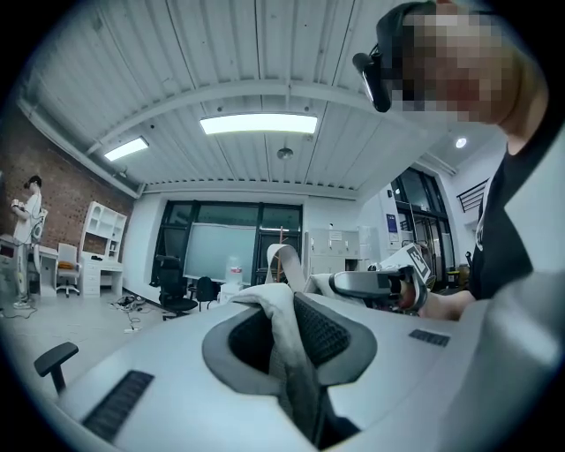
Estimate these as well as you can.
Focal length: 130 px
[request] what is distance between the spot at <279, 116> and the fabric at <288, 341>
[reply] About 60.7 inches.
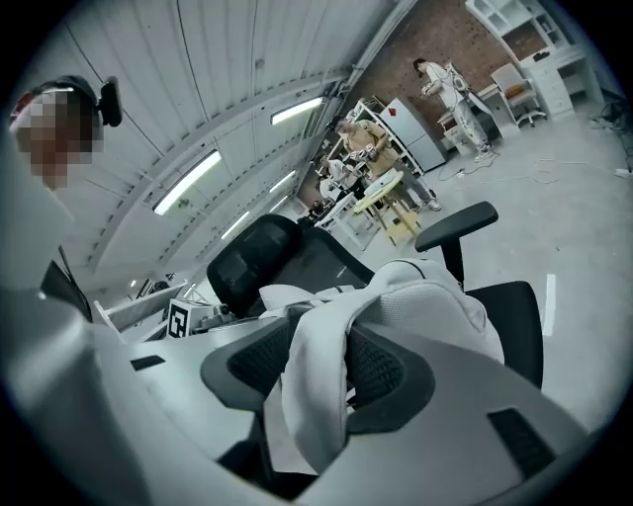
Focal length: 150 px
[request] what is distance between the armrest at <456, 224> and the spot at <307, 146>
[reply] About 206.5 inches.
